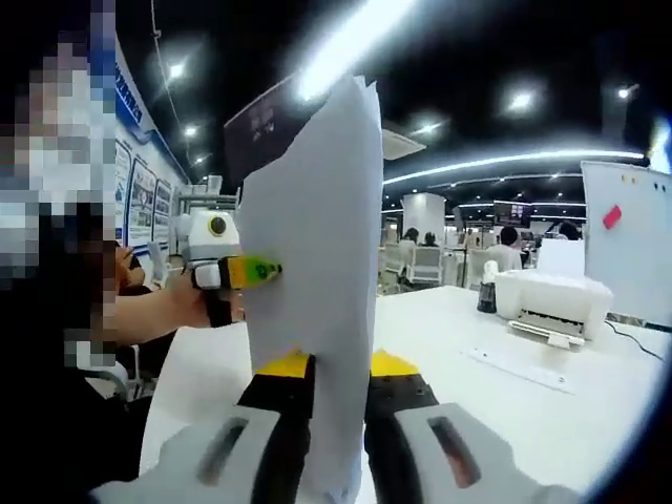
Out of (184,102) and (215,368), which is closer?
(215,368)

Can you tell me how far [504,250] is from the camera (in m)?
1.701

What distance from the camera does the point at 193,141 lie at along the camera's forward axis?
3053mm

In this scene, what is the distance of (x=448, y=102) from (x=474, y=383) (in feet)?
9.970

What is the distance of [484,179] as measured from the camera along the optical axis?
4145 millimetres

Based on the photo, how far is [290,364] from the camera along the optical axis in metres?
0.096

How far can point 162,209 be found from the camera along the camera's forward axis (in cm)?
289.0

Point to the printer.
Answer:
[551,302]

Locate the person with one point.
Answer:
(63, 315)

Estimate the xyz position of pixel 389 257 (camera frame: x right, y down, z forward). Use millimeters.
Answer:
(985, 51, 4098)

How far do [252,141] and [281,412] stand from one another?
0.999 m

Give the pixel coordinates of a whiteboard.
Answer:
(628,236)

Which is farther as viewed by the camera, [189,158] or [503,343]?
[189,158]

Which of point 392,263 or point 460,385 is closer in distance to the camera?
point 460,385

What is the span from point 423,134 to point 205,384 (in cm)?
362.9

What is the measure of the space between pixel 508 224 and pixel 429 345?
284.3cm

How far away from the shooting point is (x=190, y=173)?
14.040 feet

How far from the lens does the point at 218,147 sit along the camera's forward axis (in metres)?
3.467

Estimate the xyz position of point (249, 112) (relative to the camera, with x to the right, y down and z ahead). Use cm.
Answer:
(-39.2, -63.9, 78.6)

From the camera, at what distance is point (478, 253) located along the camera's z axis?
78.49 inches
